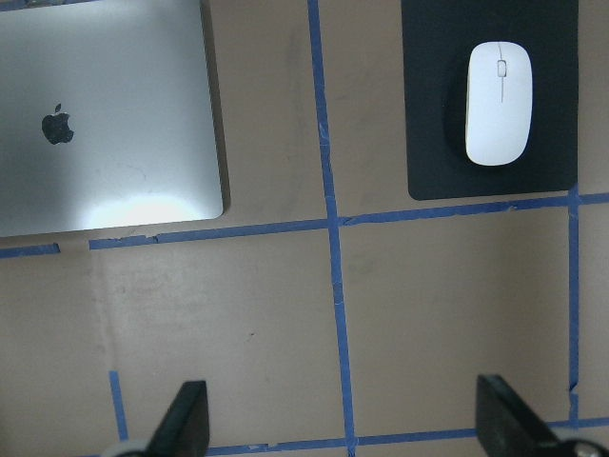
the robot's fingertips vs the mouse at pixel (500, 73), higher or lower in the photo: lower
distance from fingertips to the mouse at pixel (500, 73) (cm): 34.8
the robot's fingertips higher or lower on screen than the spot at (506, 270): lower
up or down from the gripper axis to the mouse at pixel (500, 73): up
